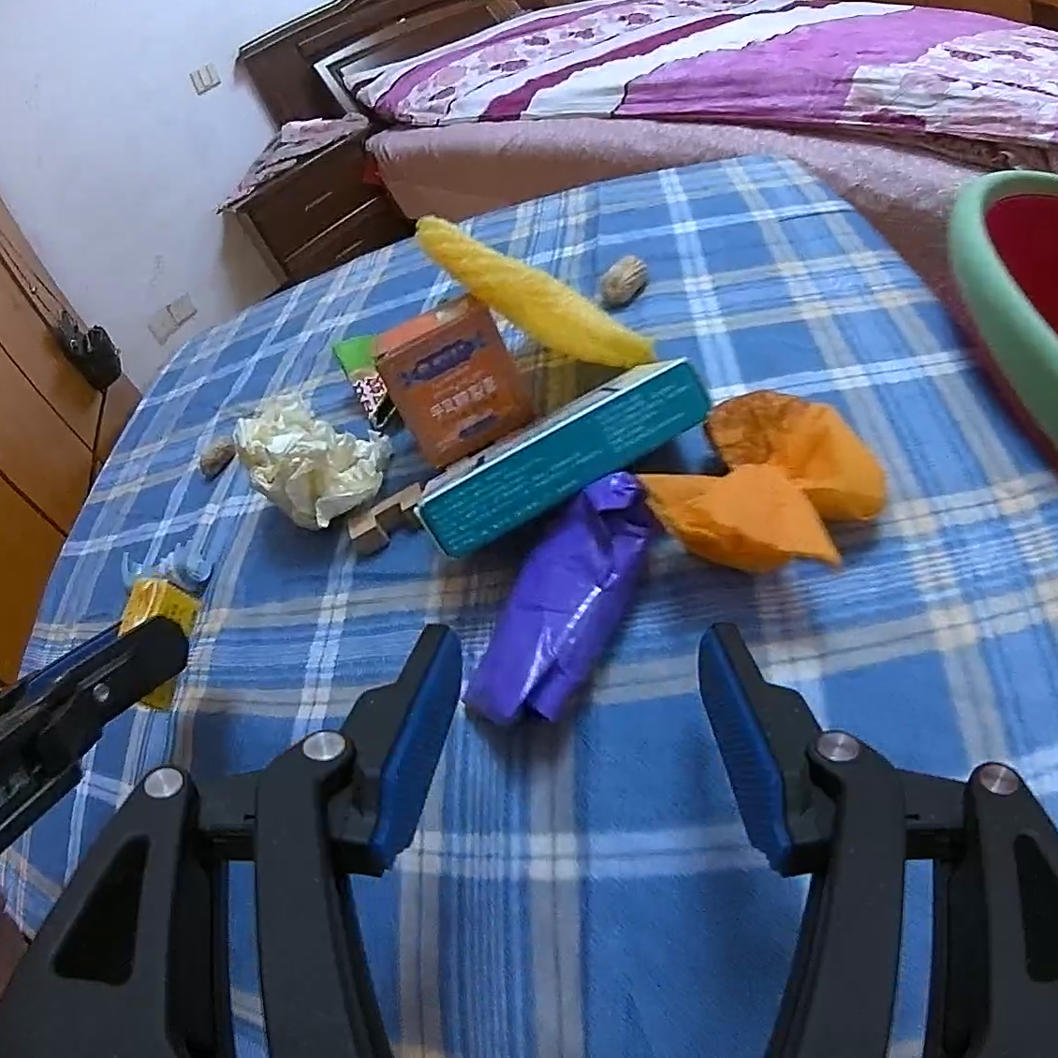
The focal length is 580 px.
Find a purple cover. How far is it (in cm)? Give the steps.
Pixel: (577, 582)
Endpoints: (519, 576), (616, 625)
Size in the image = sqrt((616 - 519)^2 + (625 - 576)^2) = 109 px
Actual size ≈ 3.0 cm
Depth = focal length * actual size / size in the image = 580 * 3.0 / 109 = 16.0 cm
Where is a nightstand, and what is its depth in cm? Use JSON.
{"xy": [317, 214], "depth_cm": 144.7}
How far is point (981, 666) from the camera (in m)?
0.121
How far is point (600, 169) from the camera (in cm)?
84.3
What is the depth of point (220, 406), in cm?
33.4
